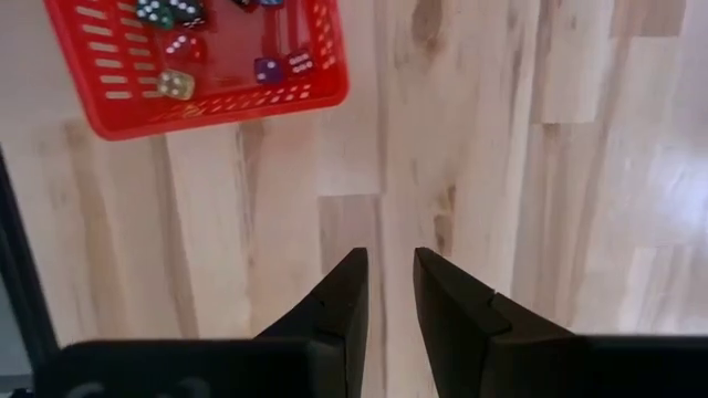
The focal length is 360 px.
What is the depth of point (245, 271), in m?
0.239
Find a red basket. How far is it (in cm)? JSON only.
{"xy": [112, 45], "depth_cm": 16.6}
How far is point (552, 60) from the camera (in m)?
0.215
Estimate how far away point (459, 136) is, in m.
0.224
